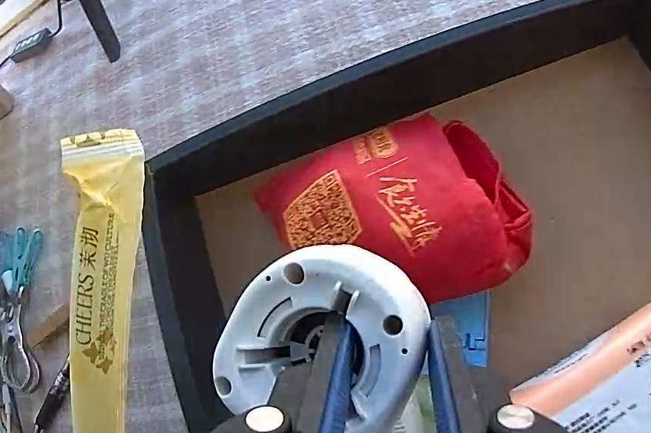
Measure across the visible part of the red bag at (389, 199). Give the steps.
Actual size ~ 8.7 cm
Endpoints: (357, 137), (442, 299)
Size in pixels = sqrt((442 - 357)**2 + (299 - 137)**2) = 183 px
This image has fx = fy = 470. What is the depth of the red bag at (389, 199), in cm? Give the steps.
Distance from the camera = focal length * actual size / size in pixels = 470 * 8.7 / 183 = 22.3 cm
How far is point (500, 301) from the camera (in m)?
0.236
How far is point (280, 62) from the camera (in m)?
0.300
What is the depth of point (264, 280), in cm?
11.8
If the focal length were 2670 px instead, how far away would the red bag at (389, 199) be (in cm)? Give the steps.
Distance from the camera = focal length * actual size / size in pixels = 2670 * 8.7 / 183 = 126.9 cm
